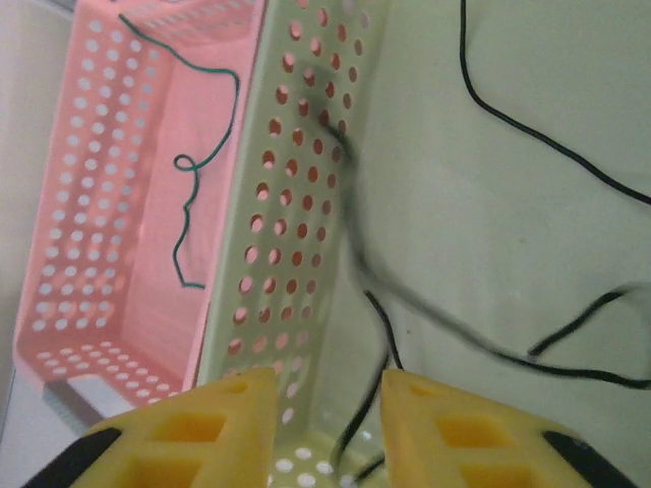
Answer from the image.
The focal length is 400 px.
**Am I, at my fingertips, closer than 50 centimeters to the pink basket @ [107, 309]?**
yep

